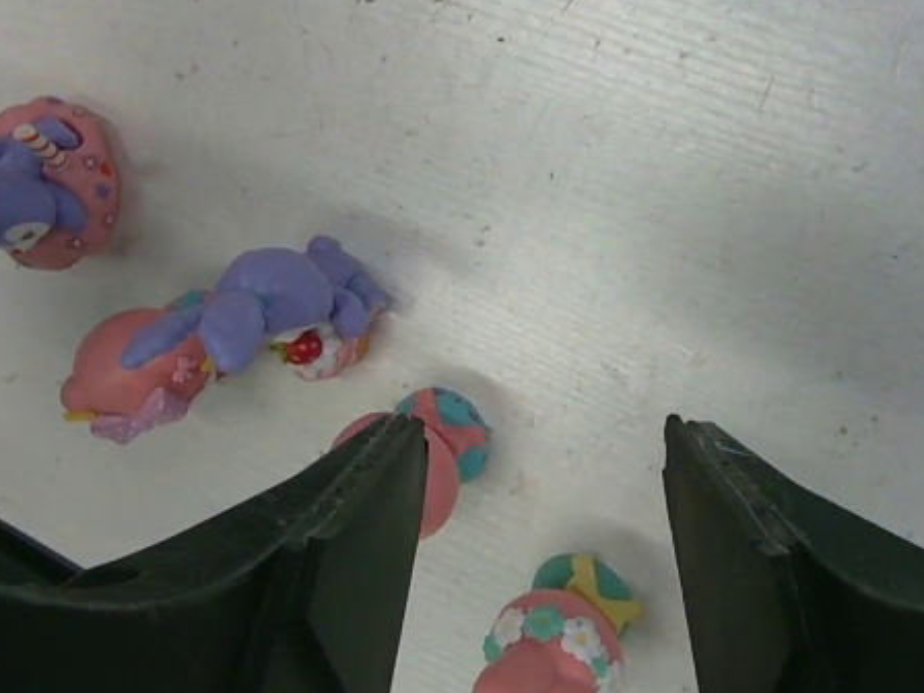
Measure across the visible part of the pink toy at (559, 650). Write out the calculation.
Physical span ~ 4.1 cm
Endpoints: (489, 632), (621, 667)
Span in pixels = sqrt((621 - 489)**2 + (667 - 632)**2) = 137 px
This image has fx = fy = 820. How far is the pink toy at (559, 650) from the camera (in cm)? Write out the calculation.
Depth = focal length * physical span / span in pixels = 820 * 4.1 / 137 = 24.5 cm
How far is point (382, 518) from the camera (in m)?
0.116
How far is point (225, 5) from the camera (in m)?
0.292
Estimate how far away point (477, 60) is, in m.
0.270
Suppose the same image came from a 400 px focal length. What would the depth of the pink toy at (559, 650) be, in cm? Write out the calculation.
Depth = focal length * physical span / span in pixels = 400 * 4.1 / 137 = 12.0 cm
